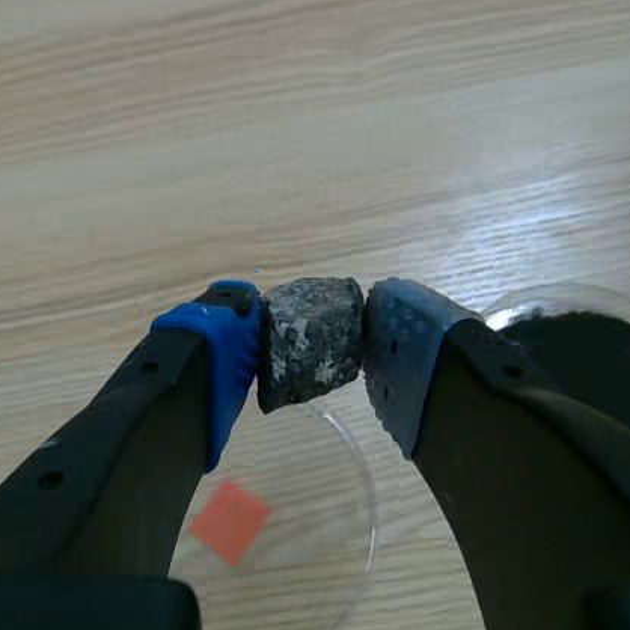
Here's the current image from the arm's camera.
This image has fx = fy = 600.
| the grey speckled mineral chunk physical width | 2.5 cm |
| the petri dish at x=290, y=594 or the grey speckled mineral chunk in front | the grey speckled mineral chunk |
